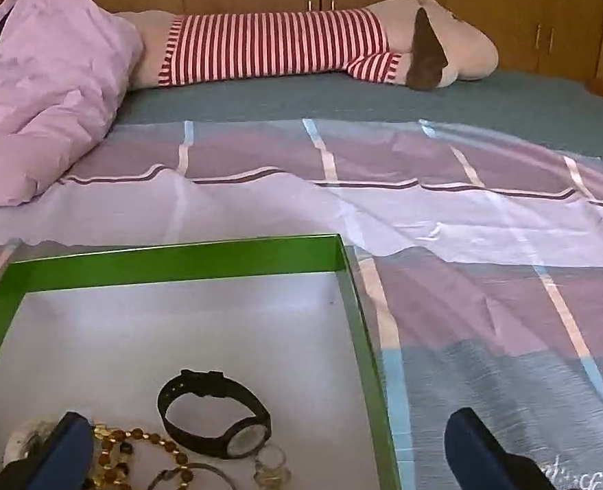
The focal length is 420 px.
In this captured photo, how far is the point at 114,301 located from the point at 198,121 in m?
0.44

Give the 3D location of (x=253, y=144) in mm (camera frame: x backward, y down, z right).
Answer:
(-608, -149, -69)

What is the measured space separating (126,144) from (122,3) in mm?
665

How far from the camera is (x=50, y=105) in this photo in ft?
1.87

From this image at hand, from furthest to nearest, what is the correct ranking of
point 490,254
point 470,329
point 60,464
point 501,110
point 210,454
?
1. point 501,110
2. point 490,254
3. point 470,329
4. point 210,454
5. point 60,464

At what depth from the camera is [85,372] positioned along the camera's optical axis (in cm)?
29.1

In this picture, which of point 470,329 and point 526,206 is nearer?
point 470,329

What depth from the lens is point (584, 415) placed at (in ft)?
0.83

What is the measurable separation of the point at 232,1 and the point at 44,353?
106.6 cm

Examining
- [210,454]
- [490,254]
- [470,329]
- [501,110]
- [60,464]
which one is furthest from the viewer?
[501,110]

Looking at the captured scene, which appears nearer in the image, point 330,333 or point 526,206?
point 330,333

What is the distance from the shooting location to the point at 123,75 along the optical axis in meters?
0.72

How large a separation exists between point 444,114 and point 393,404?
639 mm

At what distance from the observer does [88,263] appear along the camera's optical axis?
0.30 metres

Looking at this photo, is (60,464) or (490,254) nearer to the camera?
(60,464)

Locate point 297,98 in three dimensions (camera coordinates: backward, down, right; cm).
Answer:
(-80.3, -29.0, -0.5)

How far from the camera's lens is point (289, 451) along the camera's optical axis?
247 mm

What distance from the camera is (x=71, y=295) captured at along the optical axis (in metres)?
0.32

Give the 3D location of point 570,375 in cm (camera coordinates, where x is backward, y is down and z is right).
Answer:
(-27.8, 9.7, 21.8)

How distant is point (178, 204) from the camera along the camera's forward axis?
19.04 inches

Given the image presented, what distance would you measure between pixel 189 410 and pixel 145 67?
82.1 cm

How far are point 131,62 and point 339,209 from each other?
0.59 m

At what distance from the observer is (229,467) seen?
237 millimetres
